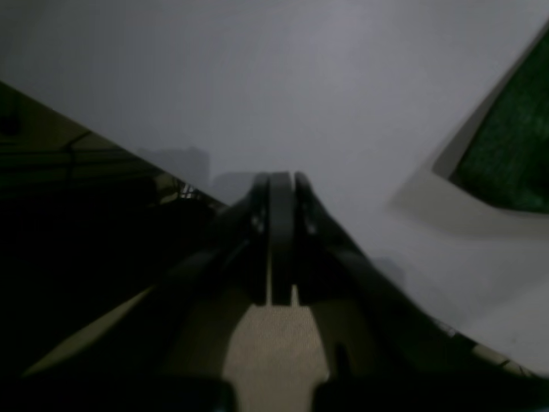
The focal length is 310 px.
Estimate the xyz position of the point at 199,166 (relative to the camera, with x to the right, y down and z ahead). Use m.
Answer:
(-0.045, -0.024, 0.189)

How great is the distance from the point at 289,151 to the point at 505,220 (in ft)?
0.368

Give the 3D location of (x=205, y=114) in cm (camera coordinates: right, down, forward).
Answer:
(-4.0, -5.3, 18.3)

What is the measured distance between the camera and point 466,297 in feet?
0.513

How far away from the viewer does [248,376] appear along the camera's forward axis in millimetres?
1063

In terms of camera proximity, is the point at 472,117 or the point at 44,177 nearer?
the point at 472,117

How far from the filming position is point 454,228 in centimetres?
15.4

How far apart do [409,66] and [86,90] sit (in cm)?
19.6

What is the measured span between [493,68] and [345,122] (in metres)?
0.070

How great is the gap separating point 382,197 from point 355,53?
0.074m

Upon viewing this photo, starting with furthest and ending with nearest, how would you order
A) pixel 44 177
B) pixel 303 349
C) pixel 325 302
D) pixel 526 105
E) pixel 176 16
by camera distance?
1. pixel 303 349
2. pixel 44 177
3. pixel 176 16
4. pixel 526 105
5. pixel 325 302

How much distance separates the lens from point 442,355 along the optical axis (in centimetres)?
5.0

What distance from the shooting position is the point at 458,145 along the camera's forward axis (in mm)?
149

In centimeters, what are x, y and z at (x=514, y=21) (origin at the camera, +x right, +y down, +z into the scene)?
(10.7, -8.2, 13.6)

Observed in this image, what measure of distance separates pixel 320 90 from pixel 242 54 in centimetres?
4.9

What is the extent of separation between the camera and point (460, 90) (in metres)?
0.146

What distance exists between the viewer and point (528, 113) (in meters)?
0.135

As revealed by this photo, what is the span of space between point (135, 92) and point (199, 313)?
0.175 m

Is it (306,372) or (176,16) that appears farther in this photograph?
(306,372)

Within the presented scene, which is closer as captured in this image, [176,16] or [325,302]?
[325,302]

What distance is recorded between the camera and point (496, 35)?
0.139 meters

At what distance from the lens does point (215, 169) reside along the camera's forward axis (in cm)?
18.6

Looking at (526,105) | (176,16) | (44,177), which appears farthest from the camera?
(44,177)
